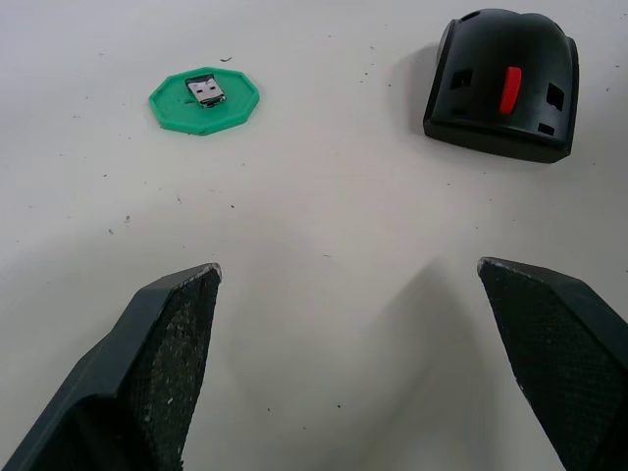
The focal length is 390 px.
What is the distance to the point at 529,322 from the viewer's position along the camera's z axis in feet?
0.26

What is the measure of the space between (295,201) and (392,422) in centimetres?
7.6

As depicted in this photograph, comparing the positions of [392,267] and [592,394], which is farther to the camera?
[392,267]

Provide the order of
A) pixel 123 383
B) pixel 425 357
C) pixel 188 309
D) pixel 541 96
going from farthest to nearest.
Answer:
1. pixel 541 96
2. pixel 425 357
3. pixel 188 309
4. pixel 123 383

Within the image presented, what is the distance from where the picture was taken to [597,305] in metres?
0.07

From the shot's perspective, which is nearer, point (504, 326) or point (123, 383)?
point (123, 383)

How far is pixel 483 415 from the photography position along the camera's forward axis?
9.3 centimetres

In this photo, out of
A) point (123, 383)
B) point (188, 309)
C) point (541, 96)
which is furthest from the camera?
point (541, 96)

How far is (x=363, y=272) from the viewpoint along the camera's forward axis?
0.12m

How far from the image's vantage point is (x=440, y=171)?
147 mm

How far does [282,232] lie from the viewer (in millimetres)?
128

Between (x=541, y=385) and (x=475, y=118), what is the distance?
10.1 centimetres

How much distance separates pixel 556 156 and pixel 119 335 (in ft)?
0.51

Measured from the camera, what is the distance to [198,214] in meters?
0.13

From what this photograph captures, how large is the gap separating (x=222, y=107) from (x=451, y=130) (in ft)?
0.31

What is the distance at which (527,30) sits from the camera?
0.15 m

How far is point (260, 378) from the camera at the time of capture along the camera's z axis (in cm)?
10.1

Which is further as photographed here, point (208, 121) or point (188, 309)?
point (208, 121)

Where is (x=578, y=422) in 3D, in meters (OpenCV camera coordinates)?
(0.045, 0.032, 0.065)

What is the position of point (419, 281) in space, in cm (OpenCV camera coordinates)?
(3.2, 1.4, 11.8)

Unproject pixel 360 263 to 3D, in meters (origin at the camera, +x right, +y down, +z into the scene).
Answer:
(0.014, 0.009, 0.122)

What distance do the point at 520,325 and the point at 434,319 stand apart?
3.0 cm

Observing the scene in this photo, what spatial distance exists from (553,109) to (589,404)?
119 mm
